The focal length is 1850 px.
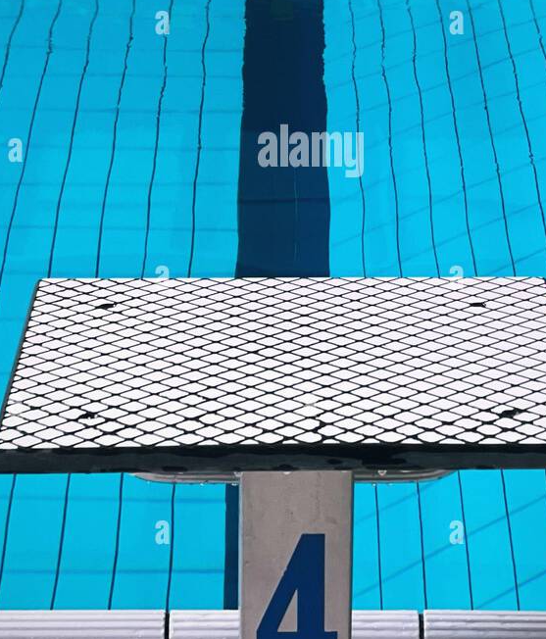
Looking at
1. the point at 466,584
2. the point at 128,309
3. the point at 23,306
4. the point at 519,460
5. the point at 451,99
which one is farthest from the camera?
the point at 451,99

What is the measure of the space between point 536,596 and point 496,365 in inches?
32.5

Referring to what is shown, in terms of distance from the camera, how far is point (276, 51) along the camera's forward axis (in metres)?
4.70

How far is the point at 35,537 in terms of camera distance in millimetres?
3197

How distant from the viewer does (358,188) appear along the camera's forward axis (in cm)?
417

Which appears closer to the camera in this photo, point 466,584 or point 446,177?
point 466,584

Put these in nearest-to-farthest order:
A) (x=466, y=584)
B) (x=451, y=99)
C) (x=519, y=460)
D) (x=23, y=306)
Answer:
(x=519, y=460), (x=466, y=584), (x=23, y=306), (x=451, y=99)

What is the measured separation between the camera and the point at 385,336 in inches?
96.0

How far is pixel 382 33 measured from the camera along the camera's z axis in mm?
4769

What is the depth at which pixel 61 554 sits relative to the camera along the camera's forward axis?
316 centimetres

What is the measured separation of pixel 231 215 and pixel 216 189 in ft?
0.36

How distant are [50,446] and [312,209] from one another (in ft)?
6.67

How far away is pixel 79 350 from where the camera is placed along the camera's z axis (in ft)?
7.84

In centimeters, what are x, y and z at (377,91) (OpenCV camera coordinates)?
(26, -56, 451)

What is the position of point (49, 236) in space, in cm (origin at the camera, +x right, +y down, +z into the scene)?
(-48, -18, 398)

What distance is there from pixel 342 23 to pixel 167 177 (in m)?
0.90

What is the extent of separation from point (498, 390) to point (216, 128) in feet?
7.22

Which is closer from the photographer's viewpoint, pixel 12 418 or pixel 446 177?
pixel 12 418

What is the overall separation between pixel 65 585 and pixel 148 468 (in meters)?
1.02

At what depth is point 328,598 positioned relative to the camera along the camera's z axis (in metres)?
2.37

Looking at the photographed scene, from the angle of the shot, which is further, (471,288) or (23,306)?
(23,306)

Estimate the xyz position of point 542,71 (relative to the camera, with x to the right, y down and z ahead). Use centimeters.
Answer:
(66, -61, 452)

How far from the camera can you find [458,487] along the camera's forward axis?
331cm
